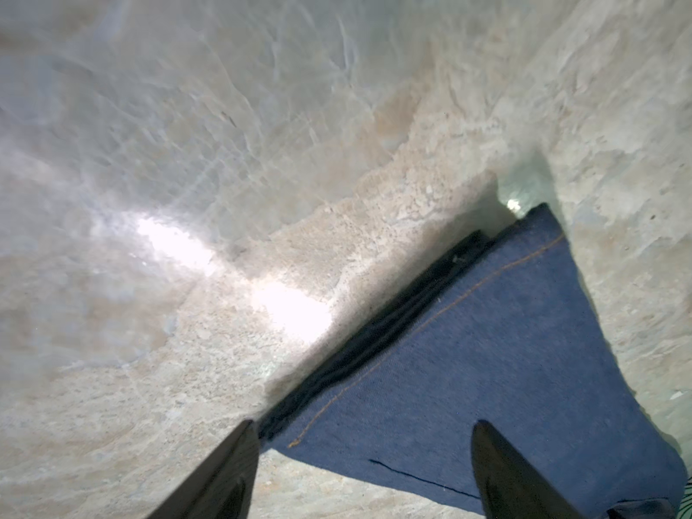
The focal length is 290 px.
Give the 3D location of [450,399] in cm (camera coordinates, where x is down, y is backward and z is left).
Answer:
(8.4, -18.0, -6.7)

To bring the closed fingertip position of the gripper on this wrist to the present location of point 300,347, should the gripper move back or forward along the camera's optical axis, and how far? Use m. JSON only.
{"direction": "forward", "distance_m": 0.046}

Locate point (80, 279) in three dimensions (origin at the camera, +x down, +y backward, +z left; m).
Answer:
(0.006, -0.103, 0.088)

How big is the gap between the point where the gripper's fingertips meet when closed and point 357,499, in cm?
20.6

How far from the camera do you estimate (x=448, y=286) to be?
13.3cm

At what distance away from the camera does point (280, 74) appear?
3.31 inches

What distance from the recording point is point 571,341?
7.22 inches

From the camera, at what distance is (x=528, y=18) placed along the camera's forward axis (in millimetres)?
88

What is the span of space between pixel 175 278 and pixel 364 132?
0.083 metres

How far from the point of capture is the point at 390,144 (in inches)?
3.93

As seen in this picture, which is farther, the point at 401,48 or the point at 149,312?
the point at 149,312

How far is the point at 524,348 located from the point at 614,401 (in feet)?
0.581

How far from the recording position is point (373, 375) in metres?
0.153

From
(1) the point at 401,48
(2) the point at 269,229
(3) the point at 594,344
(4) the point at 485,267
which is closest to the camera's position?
(1) the point at 401,48

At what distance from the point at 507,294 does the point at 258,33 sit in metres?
0.144

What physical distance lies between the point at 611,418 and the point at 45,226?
0.427m

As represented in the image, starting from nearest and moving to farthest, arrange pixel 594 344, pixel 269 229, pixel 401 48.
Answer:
pixel 401 48 < pixel 269 229 < pixel 594 344

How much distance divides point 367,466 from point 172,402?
0.455 ft

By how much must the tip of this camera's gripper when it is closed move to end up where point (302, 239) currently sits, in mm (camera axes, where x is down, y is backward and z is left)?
(-59, -17, 23)

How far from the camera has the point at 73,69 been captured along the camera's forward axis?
7.6 cm

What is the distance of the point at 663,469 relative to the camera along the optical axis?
39.3 centimetres

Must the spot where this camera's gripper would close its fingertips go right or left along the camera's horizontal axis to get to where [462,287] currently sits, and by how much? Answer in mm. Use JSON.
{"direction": "right", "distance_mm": 49}

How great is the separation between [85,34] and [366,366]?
0.144m

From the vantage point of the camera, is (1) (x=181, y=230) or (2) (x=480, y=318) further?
(2) (x=480, y=318)

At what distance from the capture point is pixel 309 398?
15.4 centimetres

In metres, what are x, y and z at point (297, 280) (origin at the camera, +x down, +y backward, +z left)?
(0.008, -0.121, 0.020)
